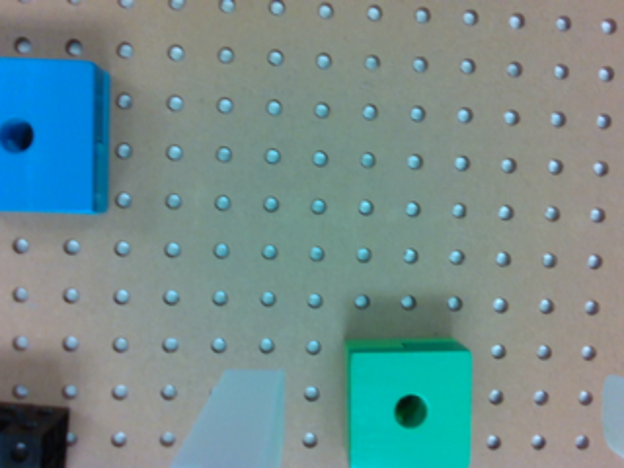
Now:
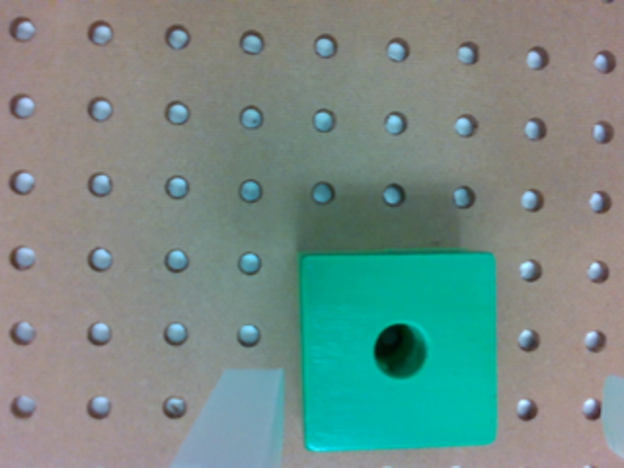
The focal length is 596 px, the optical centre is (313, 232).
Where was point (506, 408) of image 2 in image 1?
[479, 442]
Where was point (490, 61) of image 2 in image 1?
[473, 216]
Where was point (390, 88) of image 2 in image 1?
[407, 234]
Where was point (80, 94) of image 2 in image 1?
[209, 242]
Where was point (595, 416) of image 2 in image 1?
[540, 447]
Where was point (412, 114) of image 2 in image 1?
[421, 250]
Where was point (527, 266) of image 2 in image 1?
[496, 348]
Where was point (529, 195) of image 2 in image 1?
[499, 301]
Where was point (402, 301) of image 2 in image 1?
[413, 382]
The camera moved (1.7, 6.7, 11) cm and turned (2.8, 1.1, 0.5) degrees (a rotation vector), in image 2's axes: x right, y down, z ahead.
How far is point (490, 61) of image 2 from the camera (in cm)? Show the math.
Match in image 1: (473, 216)
Lens distortion: small
Corrected for the turn = (473, 216) rotated by (-2.8, -1.1, -0.5) degrees = (461, 244)
Disparity in y = 244 − 61 = 183 px
Pixels from centre = 244 − 232 = 12 px
Depth = (focal length × move down − pixels from centre × move ahead) ÷ disparity = (596 × 6.7 − 12 × 11) ÷ 183 = (3993.2 − 132) ÷ 183 = 3861.2 ÷ 183 = 21.1 cm
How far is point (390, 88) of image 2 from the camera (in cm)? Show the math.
Match in image 1: (407, 234)
Lens distortion: small
Corrected for the turn = (407, 234) rotated by (-2.8, -1.1, -0.5) degrees = (396, 262)
Disparity in y = 262 − 88 = 174 px
Pixels from centre = 262 − 232 = 30 px
Depth = (focal length × move down − pixels from centre × move ahead) ÷ disparity = (596 × 6.7 − 30 × 11) ÷ 174 = (3993.2 − 330) ÷ 174 = 3663.2 ÷ 174 = 21.1 cm
